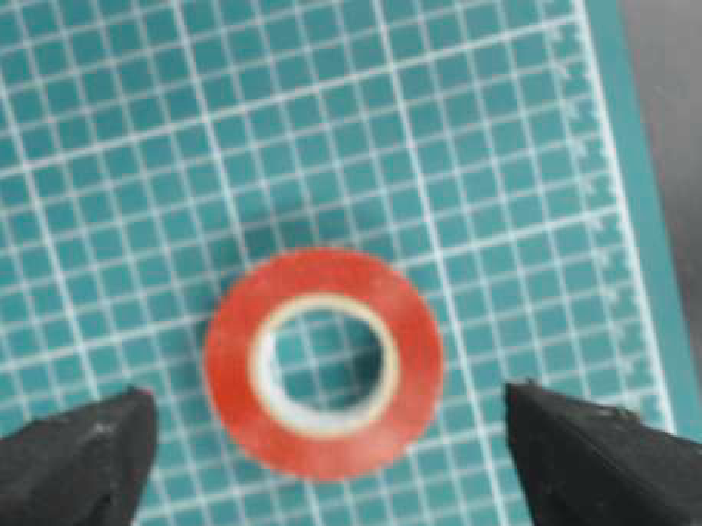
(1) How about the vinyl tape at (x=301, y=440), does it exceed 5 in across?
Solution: no
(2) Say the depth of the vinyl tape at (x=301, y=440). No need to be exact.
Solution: 0.26 m.
